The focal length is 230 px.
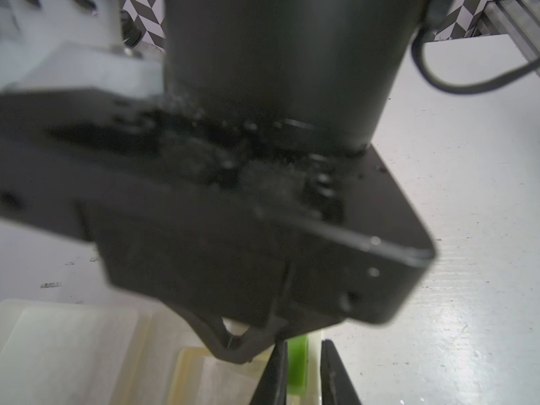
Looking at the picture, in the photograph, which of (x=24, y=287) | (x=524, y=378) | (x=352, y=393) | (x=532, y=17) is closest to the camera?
(x=352, y=393)

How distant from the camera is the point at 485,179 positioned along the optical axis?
8.12 inches

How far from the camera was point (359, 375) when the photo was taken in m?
0.153

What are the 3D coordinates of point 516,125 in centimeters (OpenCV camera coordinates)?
(26.4, -7.7, 22.9)

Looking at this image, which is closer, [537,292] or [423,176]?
[537,292]

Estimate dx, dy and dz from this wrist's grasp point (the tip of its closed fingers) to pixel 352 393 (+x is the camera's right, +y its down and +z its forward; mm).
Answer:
(18, -3, -33)

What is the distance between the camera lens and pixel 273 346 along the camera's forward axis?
84 millimetres

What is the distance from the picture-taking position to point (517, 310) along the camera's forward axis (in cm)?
15.4

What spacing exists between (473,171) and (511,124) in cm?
8.2

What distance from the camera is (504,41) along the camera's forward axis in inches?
11.58

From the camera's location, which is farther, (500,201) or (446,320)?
(500,201)

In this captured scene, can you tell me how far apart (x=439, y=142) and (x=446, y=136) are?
0.039ft

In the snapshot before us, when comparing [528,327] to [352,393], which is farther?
[528,327]

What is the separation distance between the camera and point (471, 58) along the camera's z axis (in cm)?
28.7

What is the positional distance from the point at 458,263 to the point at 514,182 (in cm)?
10.3

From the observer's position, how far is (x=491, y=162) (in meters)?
0.213

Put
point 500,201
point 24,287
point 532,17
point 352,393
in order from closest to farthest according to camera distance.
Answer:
point 352,393, point 500,201, point 24,287, point 532,17

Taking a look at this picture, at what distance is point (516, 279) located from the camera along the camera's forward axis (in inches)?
6.42

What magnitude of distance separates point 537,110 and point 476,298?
22.5 cm

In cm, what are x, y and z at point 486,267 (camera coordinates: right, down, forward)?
(17.4, 4.9, 17.1)

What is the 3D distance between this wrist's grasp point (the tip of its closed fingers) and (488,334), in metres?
0.166

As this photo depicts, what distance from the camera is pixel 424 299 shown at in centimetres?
16.8

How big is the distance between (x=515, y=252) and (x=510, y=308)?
45mm

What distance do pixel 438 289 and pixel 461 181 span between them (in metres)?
0.106

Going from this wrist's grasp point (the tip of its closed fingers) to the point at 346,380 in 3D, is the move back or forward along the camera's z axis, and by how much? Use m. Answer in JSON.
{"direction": "back", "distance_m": 0.028}

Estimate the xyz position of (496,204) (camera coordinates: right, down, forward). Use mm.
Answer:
(205, 1, 193)

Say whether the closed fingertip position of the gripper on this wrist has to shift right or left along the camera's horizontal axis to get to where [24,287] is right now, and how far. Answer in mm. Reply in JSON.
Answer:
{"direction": "left", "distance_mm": 240}
